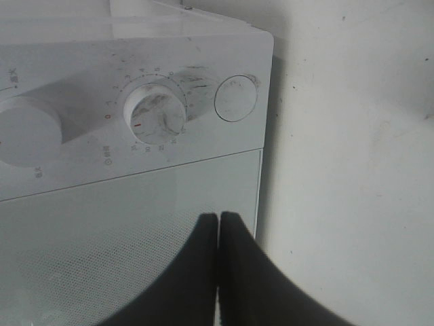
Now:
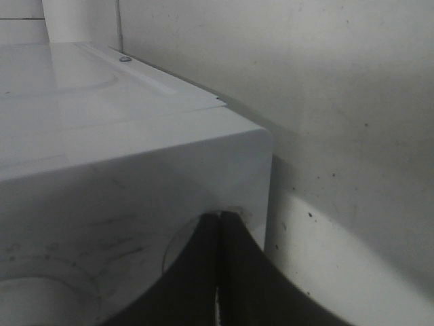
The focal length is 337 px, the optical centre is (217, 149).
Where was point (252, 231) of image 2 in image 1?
[260, 93]
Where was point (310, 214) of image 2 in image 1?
[294, 87]
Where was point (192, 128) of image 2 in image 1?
[233, 31]
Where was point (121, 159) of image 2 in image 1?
[201, 37]
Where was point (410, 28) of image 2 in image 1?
out of view
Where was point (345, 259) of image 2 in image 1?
[308, 105]
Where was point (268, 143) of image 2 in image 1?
[272, 43]
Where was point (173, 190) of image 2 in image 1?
[222, 58]
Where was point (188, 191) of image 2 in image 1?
[229, 61]
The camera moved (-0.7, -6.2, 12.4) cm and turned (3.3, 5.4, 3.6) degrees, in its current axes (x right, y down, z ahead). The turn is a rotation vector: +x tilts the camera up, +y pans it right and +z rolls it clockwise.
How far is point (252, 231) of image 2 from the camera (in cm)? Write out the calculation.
Same point in image 1: (260, 93)
Lens distortion: small
With the camera's turn undone = (260, 93) rotated by (-3.3, -5.4, -3.6) degrees = (225, 112)
Shift in y = 112 - 231 = -119 px
Pixels from centre = 112 - 149 = -37 px
Depth = (focal length × move down - pixels from centre × move ahead) / shift = (337 × (-6.2) - (-37) × 12.4) / (-119) = (-2089.4 - (-458.8)) / (-119) = -1630.6 / (-119) = 13.7 cm
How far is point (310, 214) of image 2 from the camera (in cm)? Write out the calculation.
Same point in image 1: (294, 87)
Lens distortion: small
With the camera's turn undone = (294, 87) rotated by (-3.3, -5.4, -3.6) degrees = (257, 104)
Shift in y = 104 - 214 = -110 px
Pixels from centre = 104 - 149 = -45 px
Depth = (focal length × move down - pixels from centre × move ahead) / shift = (337 × (-6.2) - (-45) × 12.4) / (-110) = (-2089.4 - (-558)) / (-110) = -1531.4 / (-110) = 13.9 cm
